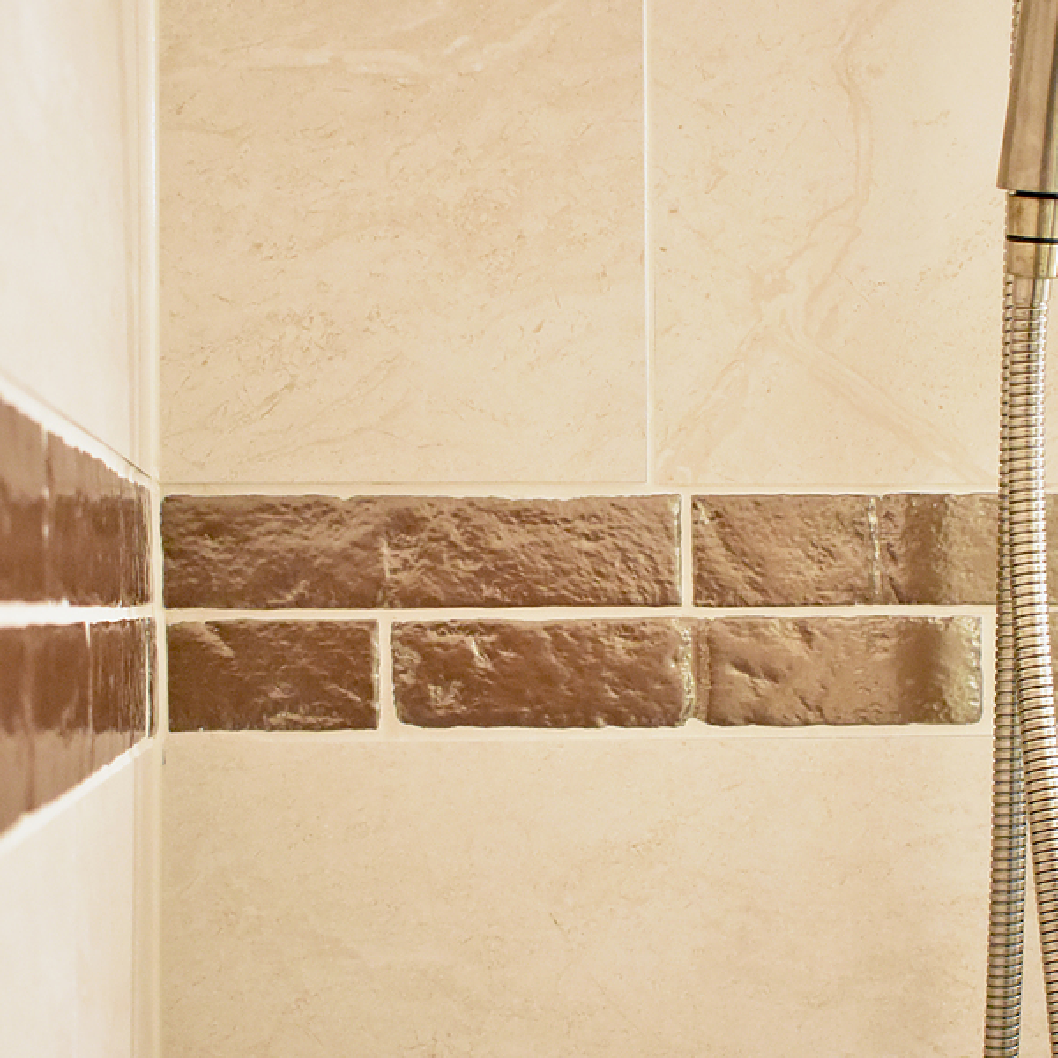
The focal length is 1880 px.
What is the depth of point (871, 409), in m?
0.749
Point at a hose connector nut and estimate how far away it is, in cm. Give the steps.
Position in the image: (1035, 235)
Endpoints: (1030, 277), (1039, 194)
Size in pixels = √((1039 − 1030)² + (277 − 194)²) = 83 px
Real size ≈ 3.0 cm
Distance = focal length × real size ÷ size in pixels = 1880 × 3.0 ÷ 83 = 68.0 cm
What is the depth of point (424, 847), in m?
0.734
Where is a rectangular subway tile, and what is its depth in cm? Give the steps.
Position in the image: (420, 552)
Endpoints: (166, 552), (678, 549)
Size in pixels = √((678 − 166)² + (552 − 549)²) = 512 px
Real size ≈ 20.0 cm
Distance = focal length × real size ÷ size in pixels = 1880 × 20.0 ÷ 512 = 73.4 cm
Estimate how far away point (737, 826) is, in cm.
74.2
